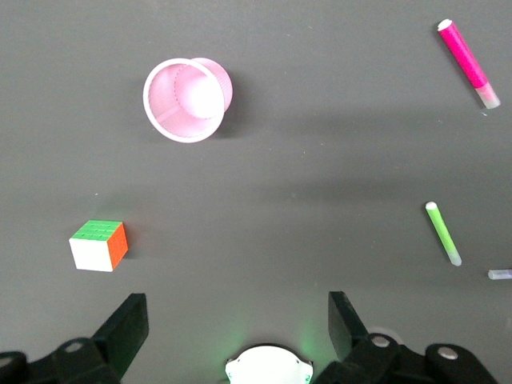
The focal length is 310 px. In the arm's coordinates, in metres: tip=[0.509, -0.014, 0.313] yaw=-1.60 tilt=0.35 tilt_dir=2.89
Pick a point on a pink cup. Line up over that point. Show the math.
Pink cup: at (187, 99)
Spot straight below the gripper: (267, 147)
Gap right in the image ≈ -0.109 m
Gap up in the image ≈ 0.070 m
Image right, in the arm's axes = (cos(yaw), sin(yaw)) = (cos(-1.60), sin(-1.60)) = (-0.029, -1.000)
Image up, in the arm's axes = (-sin(yaw), cos(yaw)) = (1.000, -0.029)
Move = gap right * image right + gap up * image up = -0.109 * (-0.029, -1.000) + 0.070 * (1.000, -0.029) = (0.073, 0.107) m
Target = tip + move = (0.509, -0.014) + (0.073, 0.107) = (0.582, 0.093) m
Length of the move = sqrt(0.073^2 + 0.107^2) = 0.130 m
Lined up before the move (within 0.02 m)? 0.130 >= 0.02, so no
